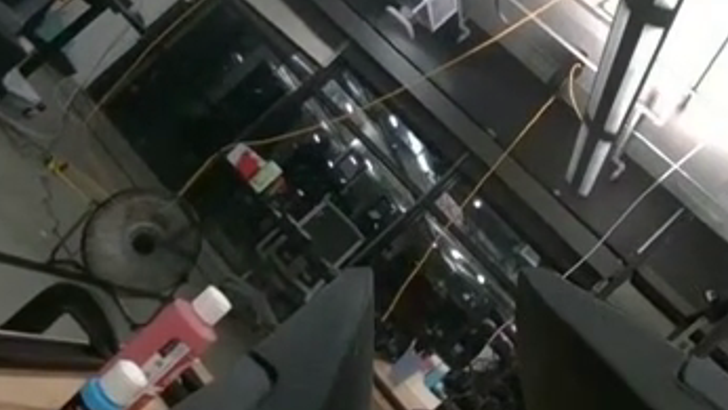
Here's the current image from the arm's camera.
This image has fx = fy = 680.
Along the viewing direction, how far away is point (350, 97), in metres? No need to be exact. Roughly 5.26 metres from the viewpoint.
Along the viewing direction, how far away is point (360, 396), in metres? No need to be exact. Roughly 0.08 metres from the viewpoint.
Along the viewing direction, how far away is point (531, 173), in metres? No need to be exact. Roughly 5.09 metres from the viewpoint.
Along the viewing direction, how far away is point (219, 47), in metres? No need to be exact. Roughly 5.40 metres from the viewpoint.
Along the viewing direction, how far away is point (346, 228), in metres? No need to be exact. Roughly 4.87 metres from the viewpoint.
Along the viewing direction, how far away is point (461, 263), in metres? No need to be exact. Roughly 4.97 metres from the viewpoint.
